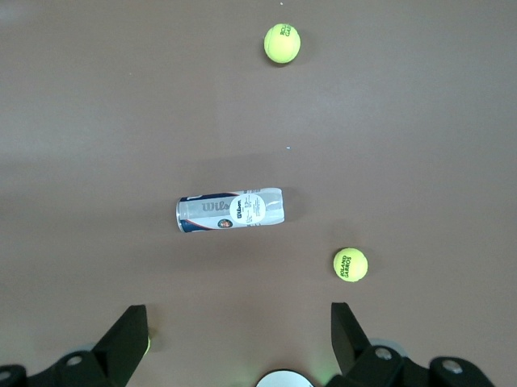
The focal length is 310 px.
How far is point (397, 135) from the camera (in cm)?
63.7
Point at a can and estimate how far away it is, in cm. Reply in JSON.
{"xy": [231, 211], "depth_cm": 61.3}
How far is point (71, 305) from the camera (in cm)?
74.7
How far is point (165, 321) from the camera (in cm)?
73.8
